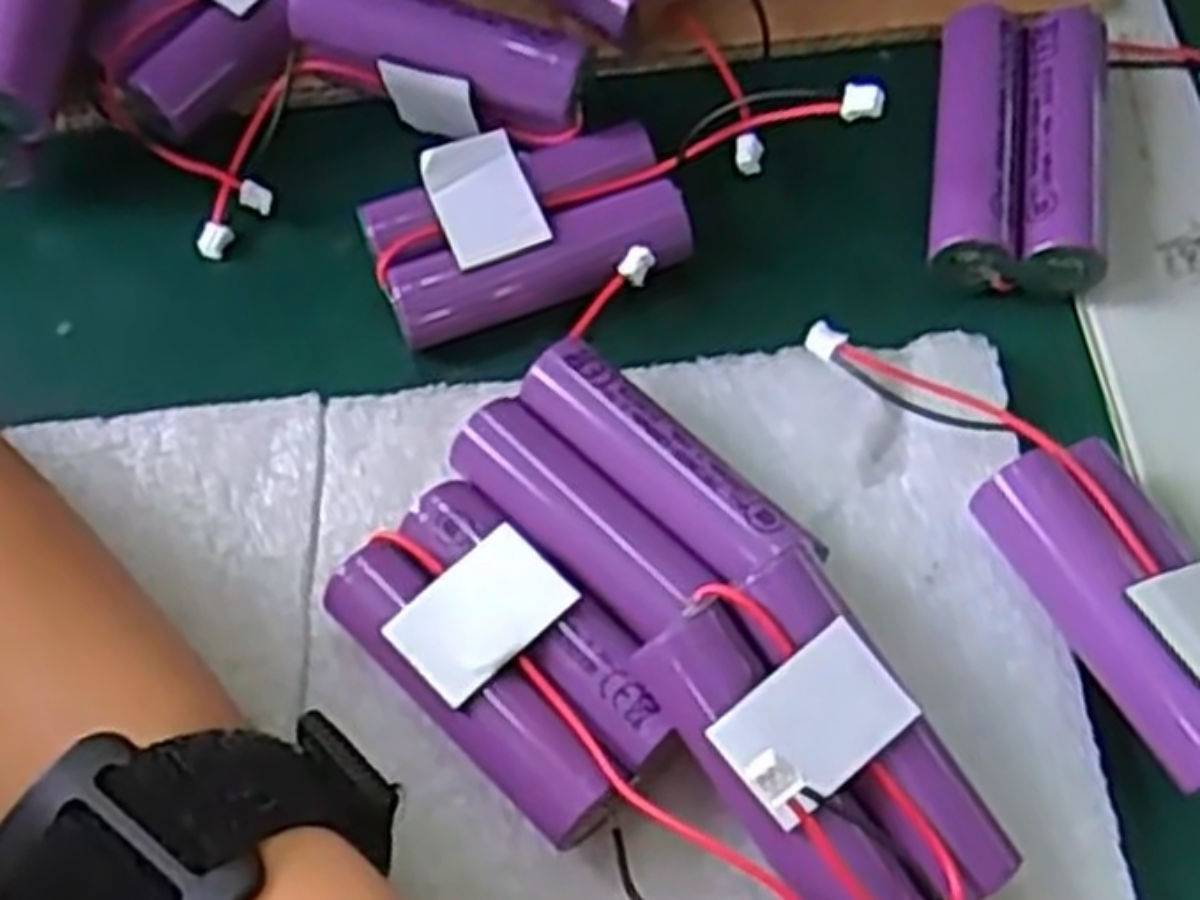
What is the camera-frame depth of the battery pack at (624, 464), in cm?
25.9
